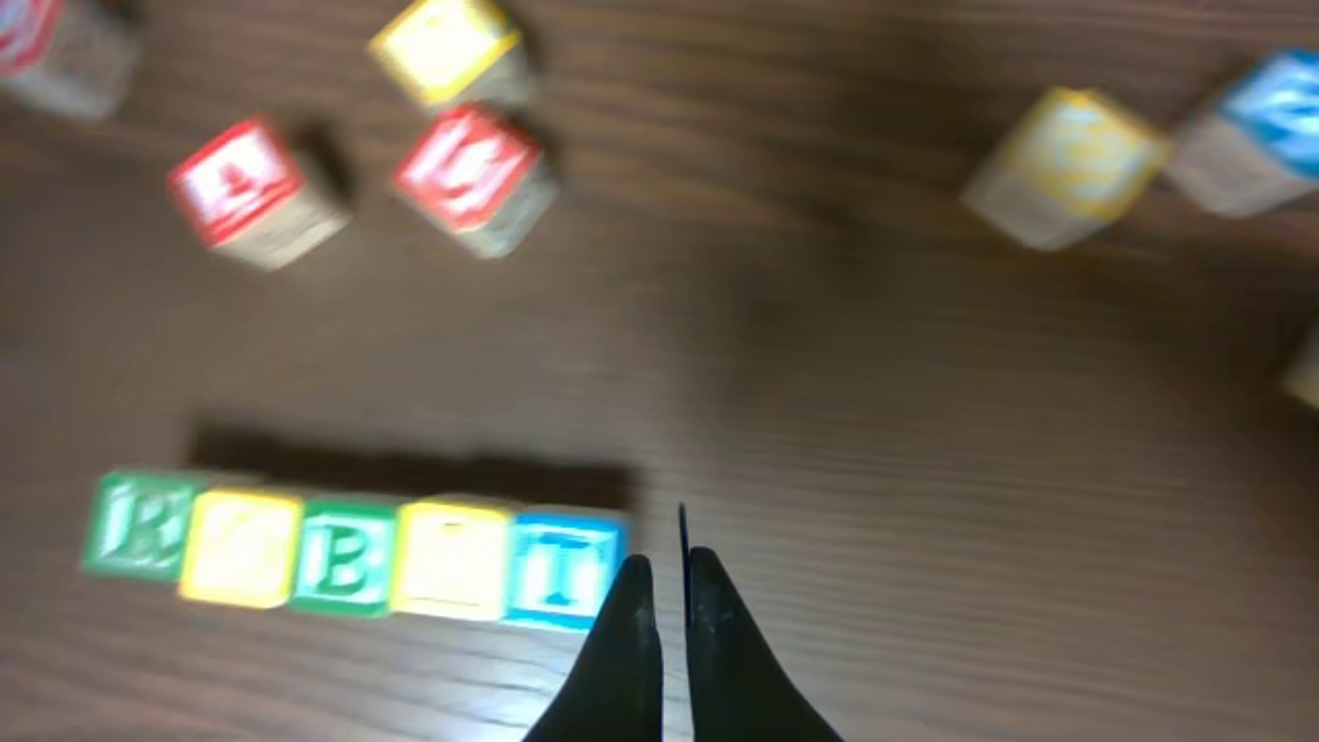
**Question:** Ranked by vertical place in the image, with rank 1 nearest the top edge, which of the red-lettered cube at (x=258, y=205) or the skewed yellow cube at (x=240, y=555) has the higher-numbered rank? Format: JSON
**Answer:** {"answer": "the skewed yellow cube"}

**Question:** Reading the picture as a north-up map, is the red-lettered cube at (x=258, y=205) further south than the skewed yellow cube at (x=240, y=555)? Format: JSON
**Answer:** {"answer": "no"}

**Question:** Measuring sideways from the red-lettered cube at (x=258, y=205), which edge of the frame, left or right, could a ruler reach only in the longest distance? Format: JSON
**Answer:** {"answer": "right"}

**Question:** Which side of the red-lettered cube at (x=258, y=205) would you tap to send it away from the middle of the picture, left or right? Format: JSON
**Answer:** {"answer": "right"}

